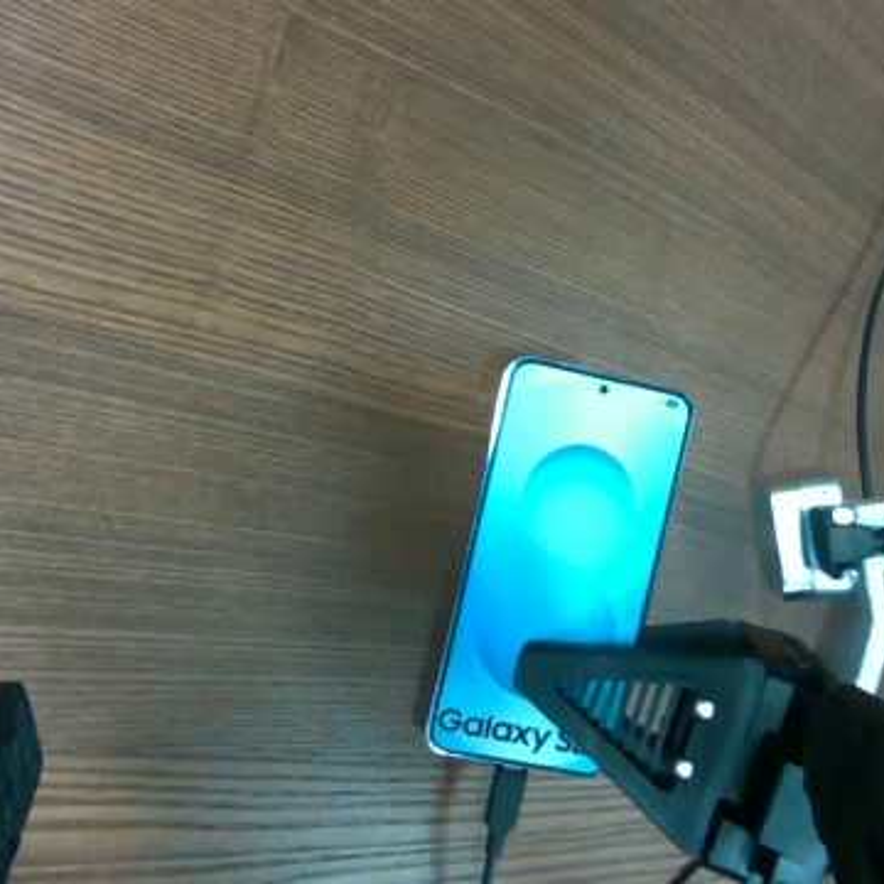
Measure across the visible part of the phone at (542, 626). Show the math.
Physical size ~ 15.1 cm
Endpoints: (509, 764), (603, 375)
Apparent size = sqrt((603 - 509)**2 + (764 - 375)**2) = 400 px
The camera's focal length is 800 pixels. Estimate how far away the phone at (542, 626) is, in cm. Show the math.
Distance = focal length * physical size / apparent size = 800 * 15.1 / 400 = 30.2 cm
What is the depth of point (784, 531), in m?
0.362
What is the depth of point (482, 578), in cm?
28.6
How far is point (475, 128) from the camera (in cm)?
26.4
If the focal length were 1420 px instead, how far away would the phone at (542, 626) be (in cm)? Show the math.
Distance = focal length * physical size / apparent size = 1420 * 15.1 / 400 = 53.6 cm
